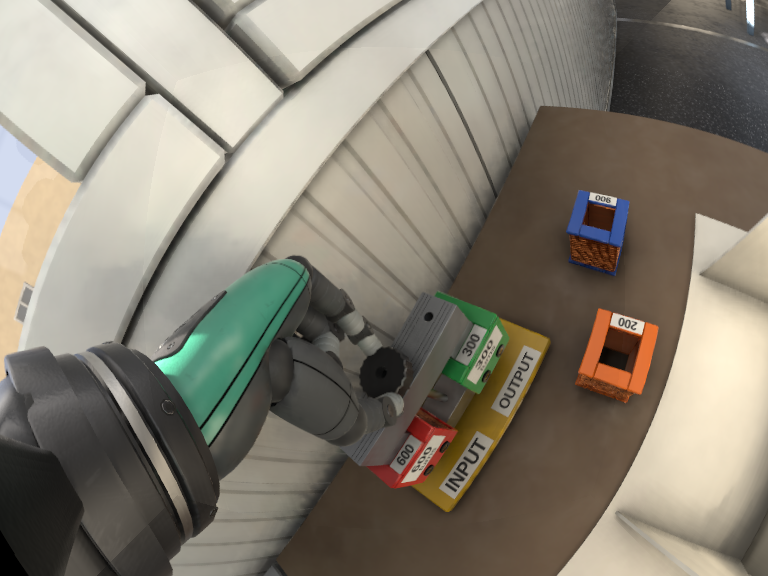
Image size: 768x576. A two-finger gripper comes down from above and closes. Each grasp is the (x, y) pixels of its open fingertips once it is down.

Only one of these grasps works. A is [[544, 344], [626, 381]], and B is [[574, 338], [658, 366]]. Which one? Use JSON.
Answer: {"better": "B", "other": "finger_hits_object"}

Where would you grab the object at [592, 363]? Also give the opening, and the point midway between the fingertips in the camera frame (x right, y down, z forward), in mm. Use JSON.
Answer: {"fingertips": [[576, 346], [653, 371]], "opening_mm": 80, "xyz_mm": [202, 62, 210]}

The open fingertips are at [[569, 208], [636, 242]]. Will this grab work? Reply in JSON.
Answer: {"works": true}

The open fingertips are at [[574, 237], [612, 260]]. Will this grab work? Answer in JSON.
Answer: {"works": false, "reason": "too_narrow"}

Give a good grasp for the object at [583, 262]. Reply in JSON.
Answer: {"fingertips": [[565, 225], [632, 243]]}

